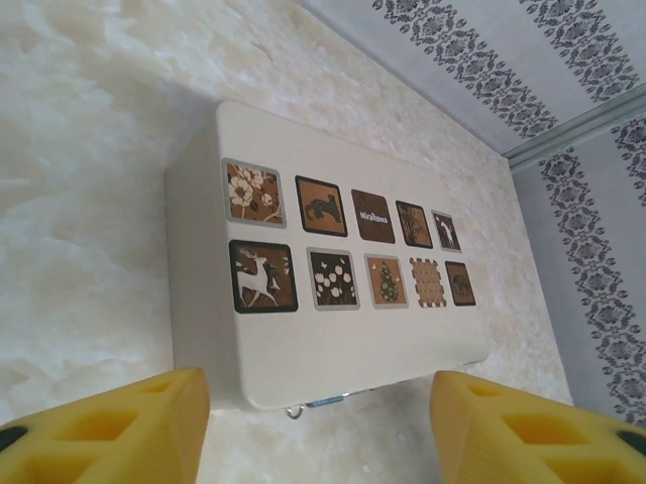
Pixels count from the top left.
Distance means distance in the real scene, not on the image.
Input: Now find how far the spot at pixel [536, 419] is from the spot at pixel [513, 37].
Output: about 0.686 metres
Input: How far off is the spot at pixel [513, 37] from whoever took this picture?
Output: about 0.600 metres
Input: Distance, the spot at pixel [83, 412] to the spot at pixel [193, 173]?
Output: about 0.194 metres
